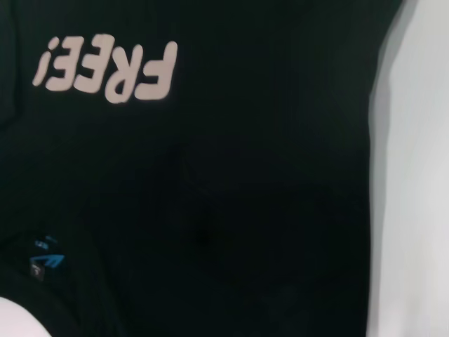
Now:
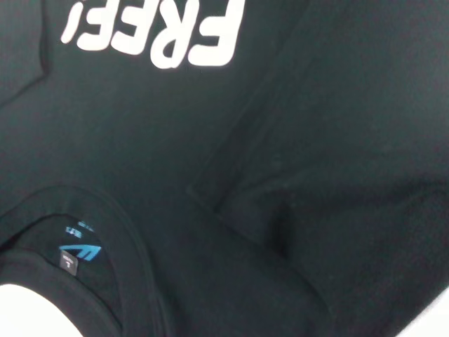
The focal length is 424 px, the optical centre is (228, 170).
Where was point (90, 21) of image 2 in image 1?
[57, 67]
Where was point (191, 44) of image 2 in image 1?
[136, 83]
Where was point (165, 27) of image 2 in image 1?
[116, 69]
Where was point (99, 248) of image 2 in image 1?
[63, 256]
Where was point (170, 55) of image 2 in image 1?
[120, 92]
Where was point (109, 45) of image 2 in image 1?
[72, 86]
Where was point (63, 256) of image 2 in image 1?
[32, 265]
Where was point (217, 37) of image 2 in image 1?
[157, 76]
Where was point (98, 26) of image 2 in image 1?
[63, 71]
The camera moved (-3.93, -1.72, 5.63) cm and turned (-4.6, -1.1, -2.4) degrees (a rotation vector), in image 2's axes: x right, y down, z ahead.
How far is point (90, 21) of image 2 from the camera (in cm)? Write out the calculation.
Match in image 1: (57, 67)
Lens distortion: small
With the camera's turn undone = (57, 67) rotated by (4.6, 1.1, 2.4) degrees = (68, 24)
Shift in x = 68 - 90 = -22 px
Pixels from centre = 68 - 228 = -160 px
Depth = (focal length · move right - pixels from centre · move ahead) / shift = (424 · (-3.93) - (-160) · 5.63) / (-22) = (-1666.32 - (-900.8)) / (-22) = -765.52 / (-22) = 34.8 cm
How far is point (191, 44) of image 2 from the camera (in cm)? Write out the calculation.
Match in image 1: (136, 83)
Lens distortion: small
With the camera's turn undone = (136, 83) rotated by (4.6, 1.1, 2.4) degrees = (147, 44)
Shift in x = 147 - 191 = -44 px
Pixels from centre = 147 - 228 = -81 px
Depth = (focal length · move right - pixels from centre · move ahead) / shift = (424 · (-3.93) - (-81) · 5.63) / (-44) = (-1666.32 - (-456.03)) / (-44) = -1210.29 / (-44) = 27.5 cm
